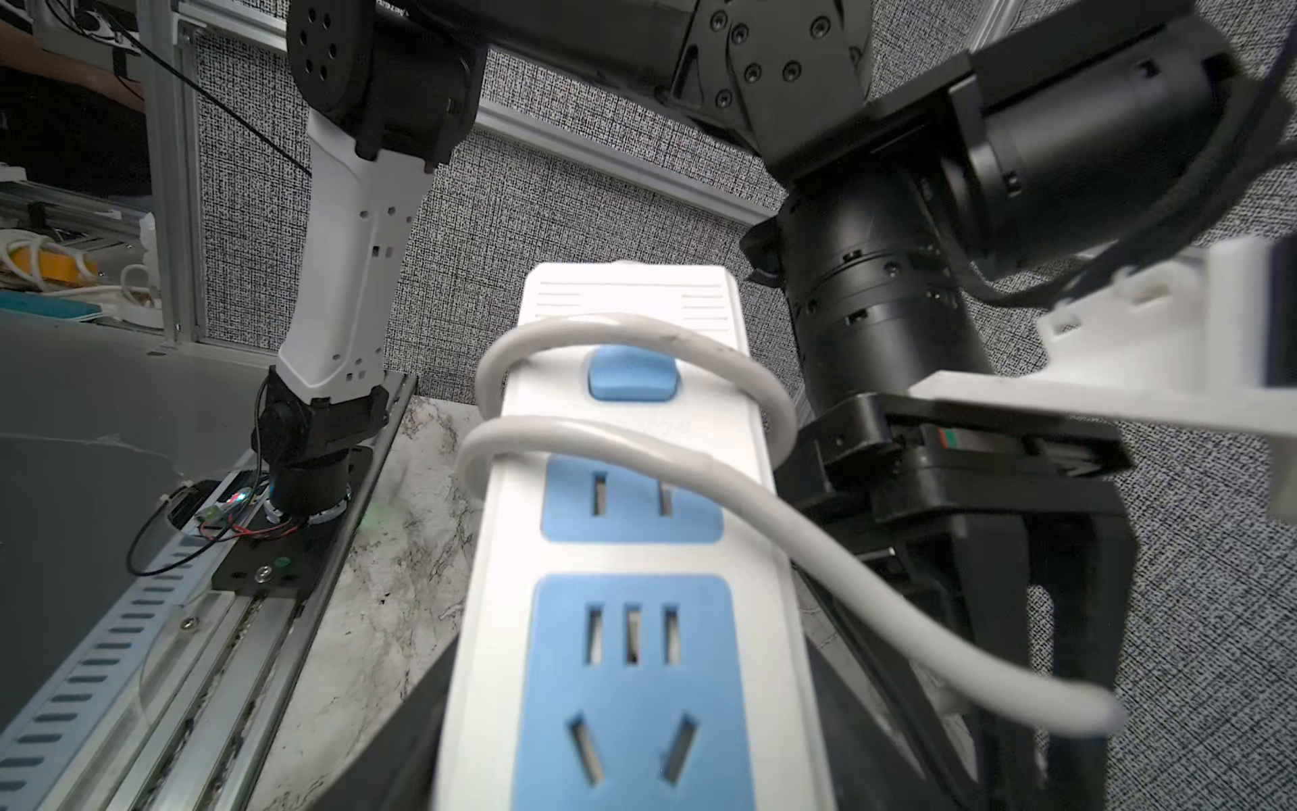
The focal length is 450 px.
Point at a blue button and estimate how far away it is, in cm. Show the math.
Pixel: (632, 376)
Edges: (589, 372), (677, 374)
Apparent span = √((677 − 589)² + (374 − 372)²) = 88 px
Real span ≈ 1.9 cm
Distance from the camera = focal length × real span / apparent span = 450 × 1.9 / 88 = 9.7 cm
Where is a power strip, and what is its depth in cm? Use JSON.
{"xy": [632, 694], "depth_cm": 7.0}
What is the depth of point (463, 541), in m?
0.497
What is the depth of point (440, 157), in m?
0.317
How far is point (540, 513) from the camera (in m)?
0.085
